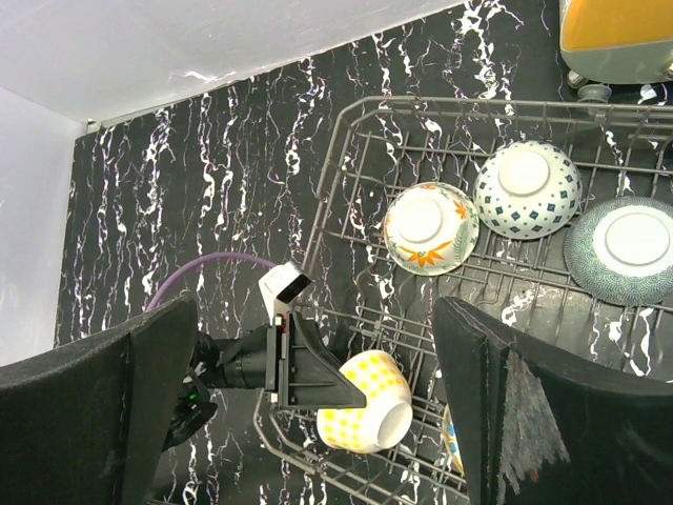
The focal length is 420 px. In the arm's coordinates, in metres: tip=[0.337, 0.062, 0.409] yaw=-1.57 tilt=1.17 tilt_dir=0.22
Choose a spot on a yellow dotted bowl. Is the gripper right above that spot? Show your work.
Yellow dotted bowl: at (372, 428)
Spot straight below the gripper: (473, 338)
Offset right in the image: about -0.089 m
Offset up in the image: about -0.090 m
Image right, in the arm's axes = (cos(yaw), sin(yaw)) = (cos(-1.57), sin(-1.57)) = (0.001, -1.000)
Image up, in the arm's axes = (-sin(yaw), cos(yaw)) = (1.000, 0.001)
Move = offset right * image right + offset up * image up = -0.089 * (0.001, -1.000) + (-0.090) * (1.000, 0.001) = (-0.090, 0.089) m
Goal = tip + move = (0.337, 0.062) + (-0.090, 0.089) = (0.247, 0.151) m
Distance to move = sqrt((-0.090)^2 + 0.089^2) = 0.127 m
Lined up (within 0.02 m)? 0.127 >= 0.02, so no
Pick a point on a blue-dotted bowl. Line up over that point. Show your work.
Blue-dotted bowl: at (529, 184)
Spot straight below the gripper: (473, 338)
Offset right in the image: about 0.080 m
Offset up in the image: about 0.157 m
Image right, in the arm's axes = (cos(yaw), sin(yaw)) = (cos(-1.57), sin(-1.57)) = (0.001, -1.000)
Image up, in the arm's axes = (-sin(yaw), cos(yaw)) = (1.000, 0.001)
Move = offset right * image right + offset up * image up = 0.080 * (0.001, -1.000) + 0.157 * (1.000, 0.001) = (0.157, -0.080) m
Goal = tip + move = (0.337, 0.062) + (0.157, -0.080) = (0.494, -0.018) m
Distance to move = sqrt(0.157^2 + (-0.080)^2) = 0.176 m
Lined up before moving (within 0.02 m)? 0.176 >= 0.02, so no
